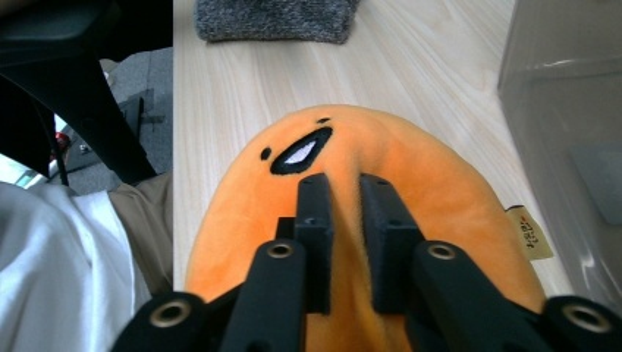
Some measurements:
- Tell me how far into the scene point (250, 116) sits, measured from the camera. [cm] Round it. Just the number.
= 26
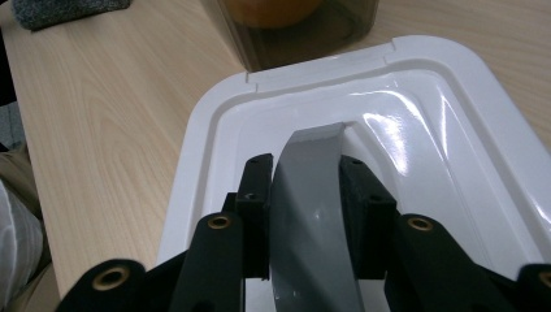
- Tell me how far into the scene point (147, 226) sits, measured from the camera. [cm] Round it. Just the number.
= 19
